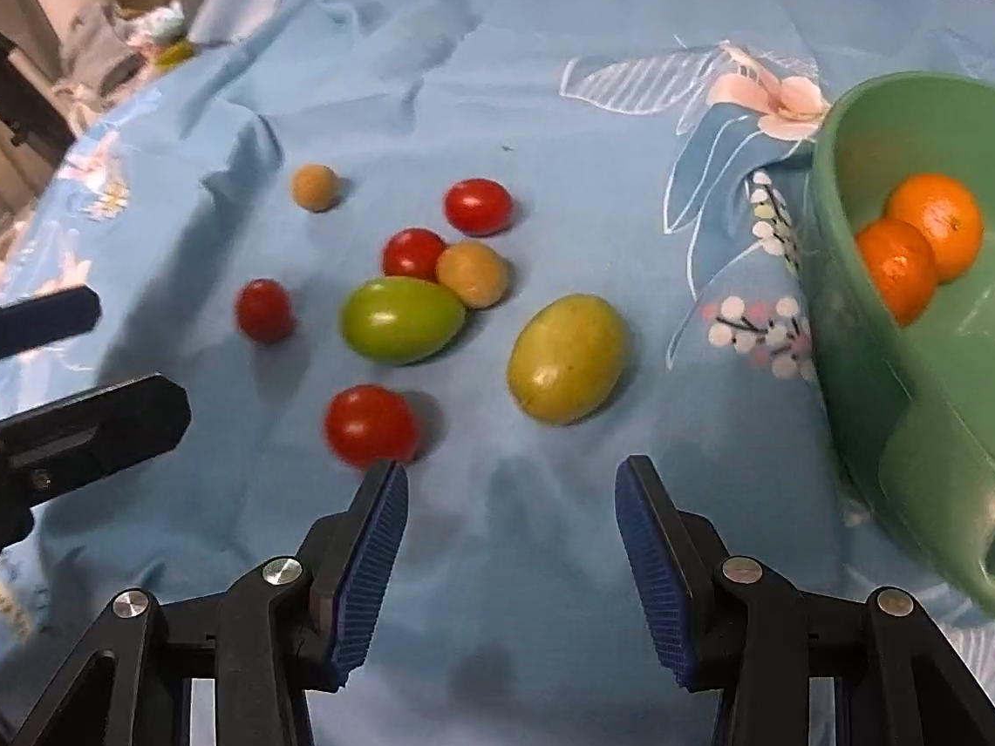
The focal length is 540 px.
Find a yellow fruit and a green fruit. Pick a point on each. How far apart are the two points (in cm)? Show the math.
Yellow fruit: at (472, 269), depth ≈ 19.9 cm
Green fruit: at (569, 356), depth ≈ 16.0 cm
Difference in the image plane ≈ 4.4 cm
Depth difference = 19.9 - 16.0 = 3.9 cm
Distance = √(difference in the image plane² + depth difference²) = √(4.4² + 3.9²) = 5.9 cm
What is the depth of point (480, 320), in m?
0.210
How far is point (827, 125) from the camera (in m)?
0.132
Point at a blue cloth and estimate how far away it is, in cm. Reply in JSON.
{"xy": [646, 80], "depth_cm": 25.2}
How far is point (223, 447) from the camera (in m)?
0.194
